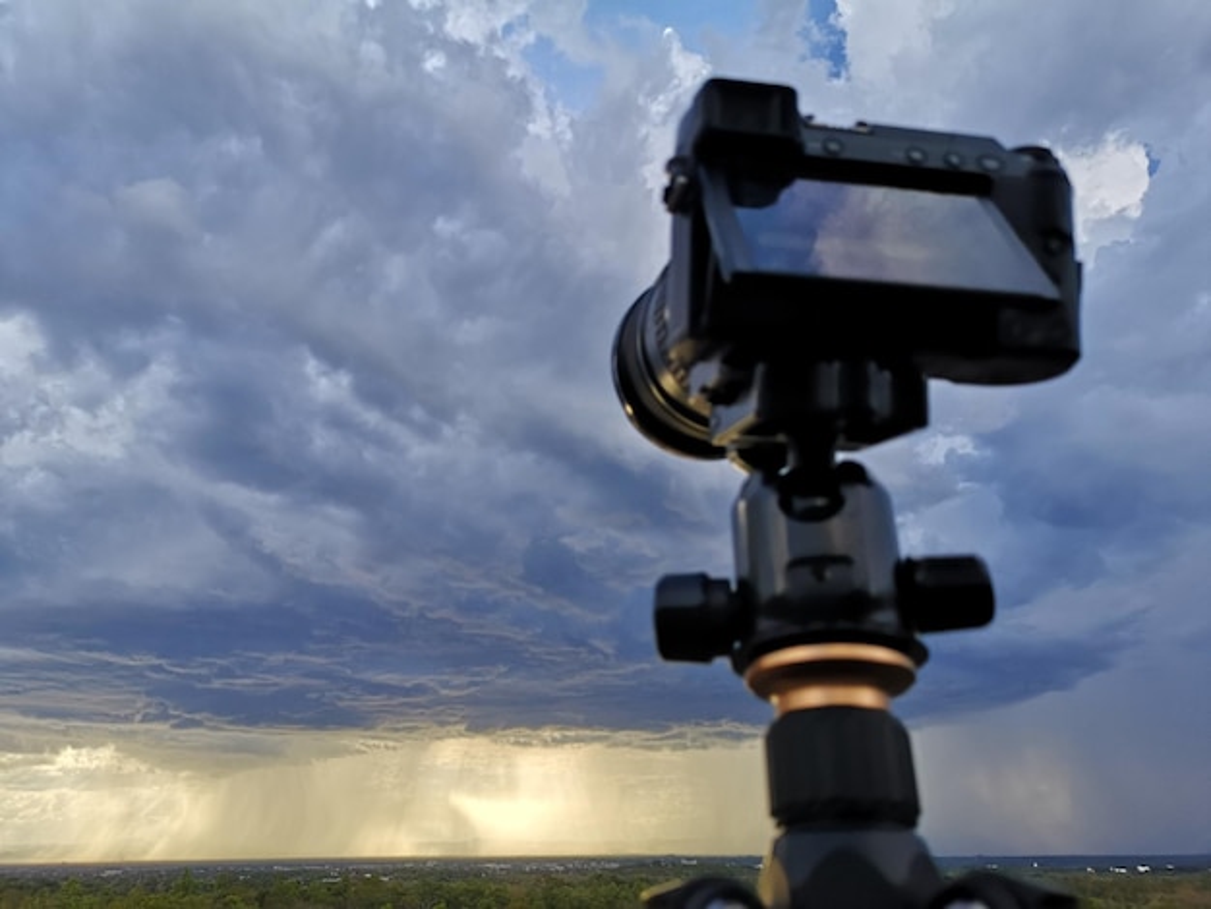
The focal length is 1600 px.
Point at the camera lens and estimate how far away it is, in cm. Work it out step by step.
Location: (658, 381)
Endpoints: (631, 306), (687, 457)
Apparent size = sqrt((687 - 631)^2 + (457 - 306)^2) = 161 px
Actual size ≈ 5.3 cm
Depth = focal length * actual size / apparent size = 1600 * 5.3 / 161 = 52.7 cm
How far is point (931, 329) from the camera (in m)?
0.434
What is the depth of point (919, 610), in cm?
42.9
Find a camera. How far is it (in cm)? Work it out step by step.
Location: (842, 277)
Endpoints: (621, 323), (1070, 231)
Apparent size = sqrt((1070 - 621)^2 + (323 - 231)^2) = 458 px
Actual size ≈ 12.5 cm
Depth = focal length * actual size / apparent size = 1600 * 12.5 / 458 = 43.7 cm
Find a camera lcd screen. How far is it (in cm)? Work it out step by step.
Location: (888, 238)
Endpoints: (738, 219), (1035, 262)
Apparent size = sqrt((1035 - 738)^2 + (262 - 219)^2) = 300 px
Actual size ≈ 8.0 cm
Depth = focal length * actual size / apparent size = 1600 * 8.0 / 300 = 42.7 cm
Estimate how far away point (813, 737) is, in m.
0.410
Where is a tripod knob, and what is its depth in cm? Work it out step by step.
Location: (945, 592)
Endpoints: (896, 588), (995, 598)
Apparent size = sqrt((995 - 896)^2 + (598 - 588)^2) = 100 px
Actual size ≈ 2.7 cm
Depth = focal length * actual size / apparent size = 1600 * 2.7 / 100 = 43.2 cm
